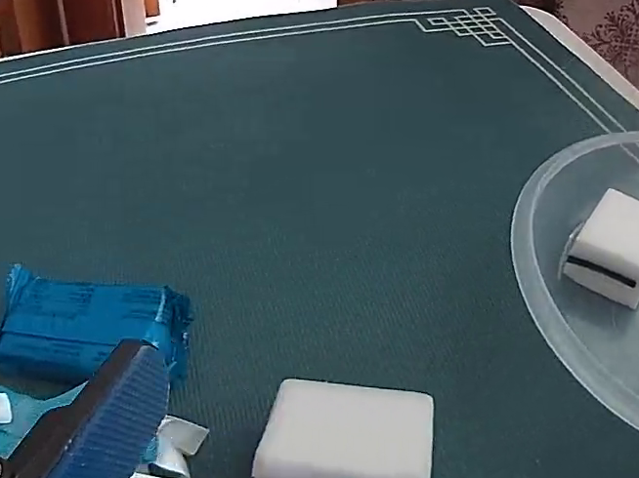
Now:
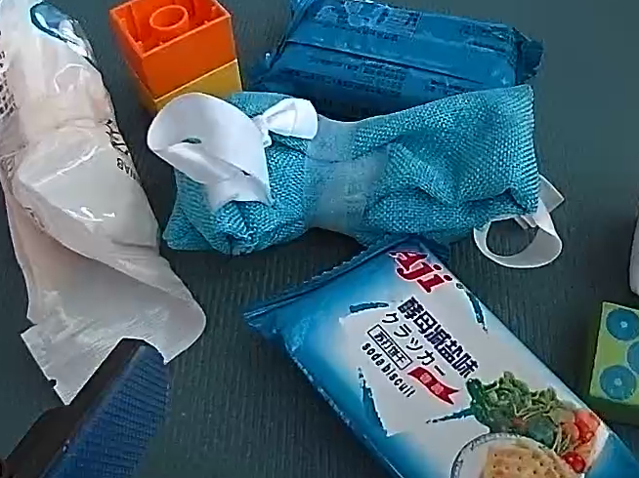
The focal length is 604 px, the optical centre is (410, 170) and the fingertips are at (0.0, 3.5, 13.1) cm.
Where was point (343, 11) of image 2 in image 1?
[40, 295]
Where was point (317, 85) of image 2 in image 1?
[25, 365]
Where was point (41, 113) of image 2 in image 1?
out of view
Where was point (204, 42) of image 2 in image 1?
out of view
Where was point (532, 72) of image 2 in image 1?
[187, 322]
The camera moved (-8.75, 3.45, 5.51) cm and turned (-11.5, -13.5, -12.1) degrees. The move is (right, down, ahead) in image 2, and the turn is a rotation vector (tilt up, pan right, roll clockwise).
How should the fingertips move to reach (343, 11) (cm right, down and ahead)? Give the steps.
Match in image 1: (40, 295)
Lens distortion: too large to triangulate
Estimated depth ≈ 21.5 cm
Right of the camera ≈ -2.5 cm
Down from the camera ≈ -5.9 cm
From the fingertips = (right, down, depth) - fingertips = (-2.5, -5.9, 21.5) - (0.0, 3.5, 13.1) = (-2.5, -9.4, 8.4) cm
Would closing now pinch that exact spot? no
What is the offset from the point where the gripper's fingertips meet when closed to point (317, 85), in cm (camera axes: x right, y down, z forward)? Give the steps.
Match in image 1: (25, 365)
Lens distortion: too large to triangulate
Estimated depth ≈ 20.0 cm
Right of the camera = (x - centre x) * depth / focal length = (317 - 410) * 20.0 / 604 = -3.1 cm
Down from the camera = (y - centre y) * depth / focal length = (85 - 170) * 20.0 / 604 = -2.8 cm
From the fingertips = (right, down, depth) - fingertips = (-3.1, -2.8, 20.0) - (0.0, 3.5, 13.1) = (-3.1, -6.3, 6.9) cm
Would closing now pinch that exact spot? no
